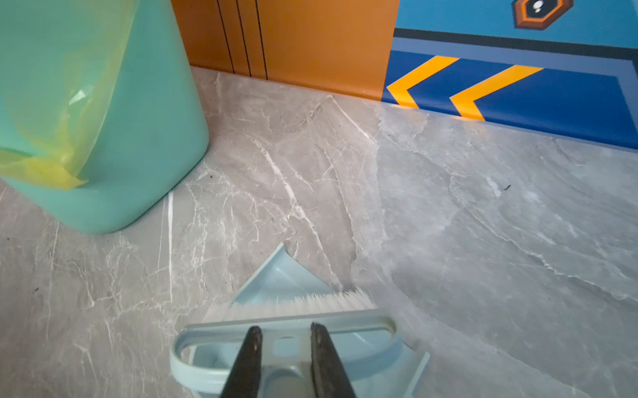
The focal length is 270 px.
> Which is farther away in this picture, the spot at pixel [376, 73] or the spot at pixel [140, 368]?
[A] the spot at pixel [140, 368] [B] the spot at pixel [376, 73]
B
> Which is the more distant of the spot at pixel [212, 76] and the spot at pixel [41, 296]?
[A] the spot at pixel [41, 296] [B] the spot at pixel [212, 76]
B
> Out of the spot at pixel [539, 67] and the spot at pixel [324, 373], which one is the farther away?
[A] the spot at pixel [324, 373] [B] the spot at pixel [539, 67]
B
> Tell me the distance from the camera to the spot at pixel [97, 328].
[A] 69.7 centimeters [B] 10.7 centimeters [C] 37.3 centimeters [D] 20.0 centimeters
D
